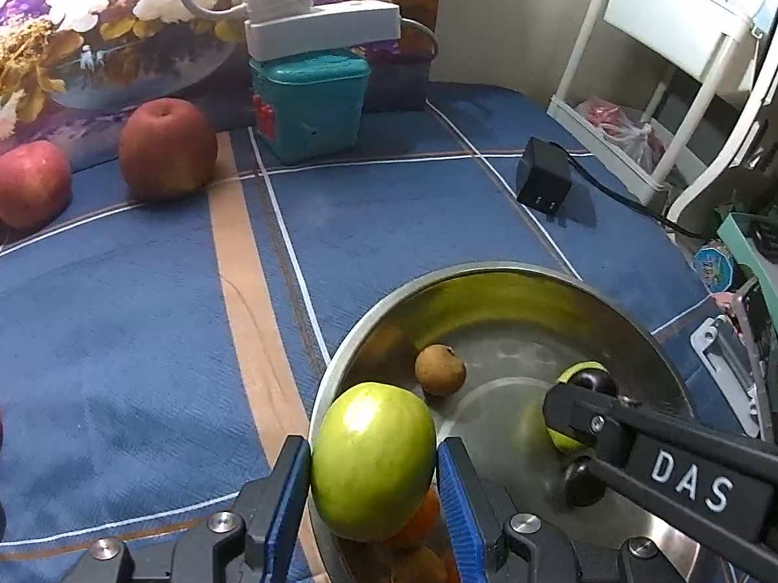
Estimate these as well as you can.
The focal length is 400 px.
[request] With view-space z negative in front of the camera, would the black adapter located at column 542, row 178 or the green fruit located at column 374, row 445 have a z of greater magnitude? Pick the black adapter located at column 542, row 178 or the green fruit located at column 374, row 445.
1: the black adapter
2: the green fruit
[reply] 1
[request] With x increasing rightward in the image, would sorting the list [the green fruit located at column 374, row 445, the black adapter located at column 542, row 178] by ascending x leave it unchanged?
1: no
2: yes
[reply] 2
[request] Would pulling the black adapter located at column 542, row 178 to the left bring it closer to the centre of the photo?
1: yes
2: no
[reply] 1
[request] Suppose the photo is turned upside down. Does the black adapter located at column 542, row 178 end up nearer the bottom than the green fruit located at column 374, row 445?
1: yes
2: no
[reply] 1
